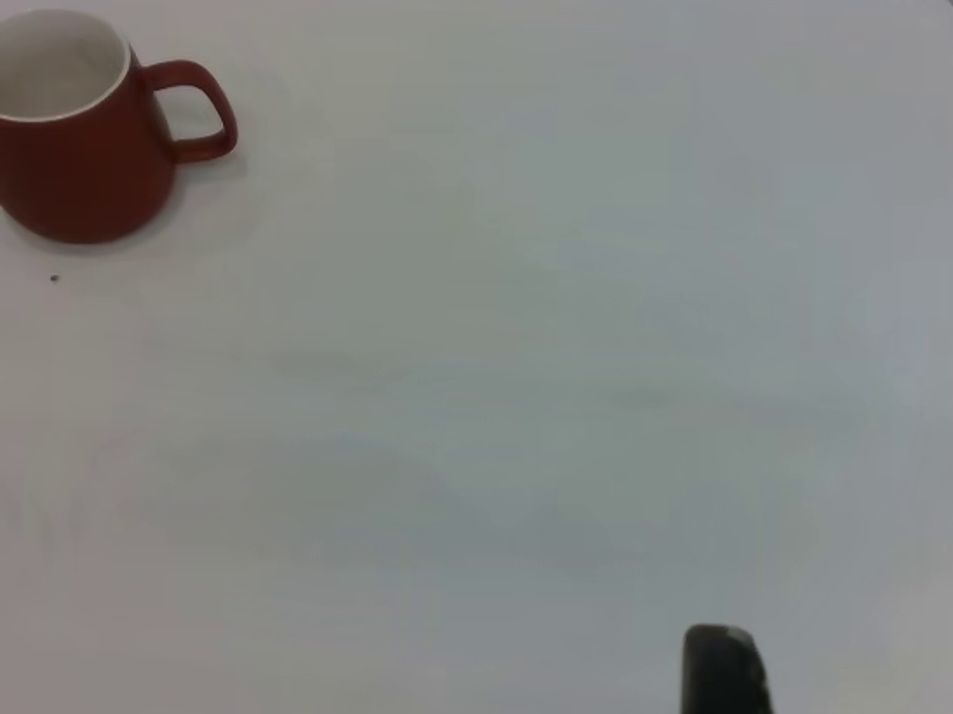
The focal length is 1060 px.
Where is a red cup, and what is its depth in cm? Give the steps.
Position in the image: (91, 155)
Edge pixels: (118, 33), (118, 235)
Apparent size = 235 - 33 = 202 px
Physical size ~ 9.9 cm
Distance = focal length * physical size / apparent size = 1060 * 9.9 / 202 = 52.0 cm
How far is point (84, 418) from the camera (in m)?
0.51
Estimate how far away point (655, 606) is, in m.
0.48
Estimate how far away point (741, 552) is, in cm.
49.6
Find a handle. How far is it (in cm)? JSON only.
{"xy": [171, 74], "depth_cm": 53.4}
